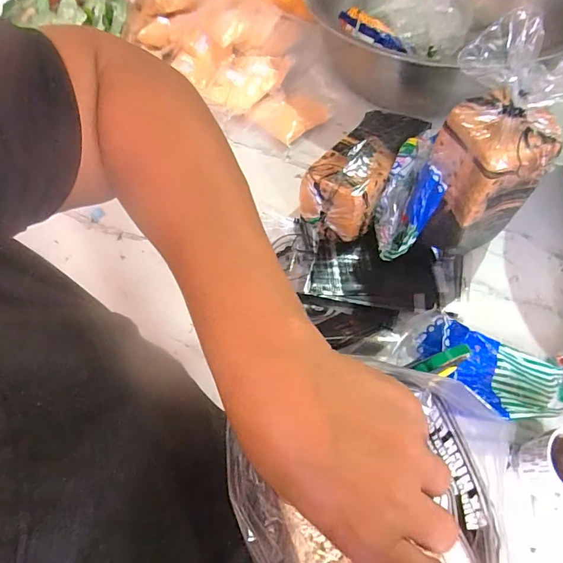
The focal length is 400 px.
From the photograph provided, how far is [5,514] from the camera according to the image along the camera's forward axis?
0.132m

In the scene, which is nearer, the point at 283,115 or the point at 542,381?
the point at 542,381

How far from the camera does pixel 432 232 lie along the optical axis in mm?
654

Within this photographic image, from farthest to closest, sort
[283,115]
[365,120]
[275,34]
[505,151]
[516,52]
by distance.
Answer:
[275,34] → [283,115] → [365,120] → [505,151] → [516,52]

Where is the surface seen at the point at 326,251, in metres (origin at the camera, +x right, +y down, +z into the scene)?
(0.080, -0.051, 0.701)

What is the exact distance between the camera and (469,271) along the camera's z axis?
0.681m

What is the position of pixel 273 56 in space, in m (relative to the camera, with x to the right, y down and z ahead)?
(-0.015, -0.499, 0.932)

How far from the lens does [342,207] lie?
24.88 inches

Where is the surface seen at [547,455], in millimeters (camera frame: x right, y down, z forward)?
(313, 205, 449)

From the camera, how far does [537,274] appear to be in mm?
683

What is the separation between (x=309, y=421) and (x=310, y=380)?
17mm

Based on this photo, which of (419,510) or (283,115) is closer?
(419,510)

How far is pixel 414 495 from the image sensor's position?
164mm

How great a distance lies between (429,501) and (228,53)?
1.010m

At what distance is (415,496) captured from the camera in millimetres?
164

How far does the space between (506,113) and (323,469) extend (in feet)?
1.684

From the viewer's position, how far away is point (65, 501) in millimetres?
148

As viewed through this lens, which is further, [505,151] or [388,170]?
[388,170]

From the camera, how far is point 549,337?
2.113ft

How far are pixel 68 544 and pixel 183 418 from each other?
70 millimetres

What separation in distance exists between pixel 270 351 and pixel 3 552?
4.60 inches

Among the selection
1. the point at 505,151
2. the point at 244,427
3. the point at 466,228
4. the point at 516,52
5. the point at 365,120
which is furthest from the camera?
the point at 365,120

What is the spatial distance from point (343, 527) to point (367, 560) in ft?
0.054
